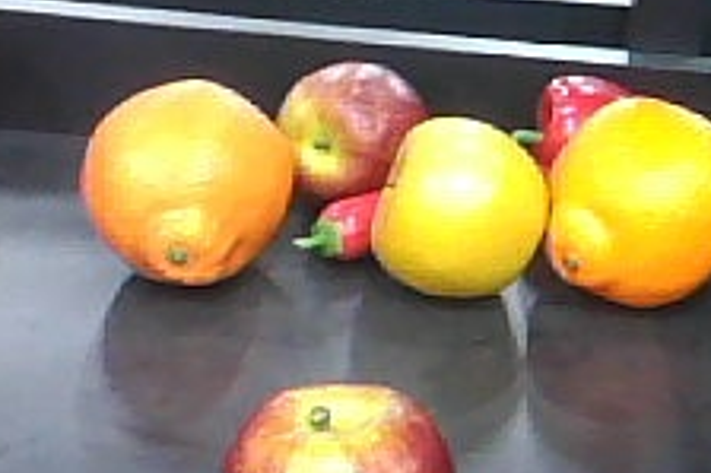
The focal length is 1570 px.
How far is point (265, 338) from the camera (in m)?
0.700
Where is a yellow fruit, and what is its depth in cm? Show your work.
Position in the image: (461, 204)
Edge pixels: (434, 298), (491, 126)
Size in pixels = √((491 − 434)² + (298 − 126)²) = 181 px
Physical size ≈ 8.2 cm
Depth = focal length × physical size / size in pixels = 1570 × 8.2 / 181 = 71.1 cm
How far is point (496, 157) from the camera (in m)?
0.705
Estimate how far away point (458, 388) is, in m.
0.673
